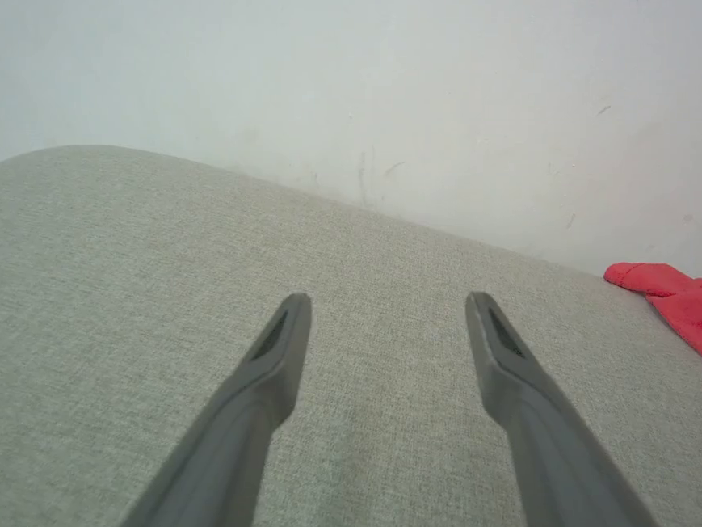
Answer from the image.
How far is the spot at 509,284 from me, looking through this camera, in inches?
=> 11.5 inches
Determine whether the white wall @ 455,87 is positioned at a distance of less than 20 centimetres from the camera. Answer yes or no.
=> No
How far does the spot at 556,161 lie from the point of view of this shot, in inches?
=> 16.7 inches
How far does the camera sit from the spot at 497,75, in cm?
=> 39.3 centimetres
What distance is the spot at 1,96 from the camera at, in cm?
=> 56.4 centimetres
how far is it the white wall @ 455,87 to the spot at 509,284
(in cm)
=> 23.8 centimetres
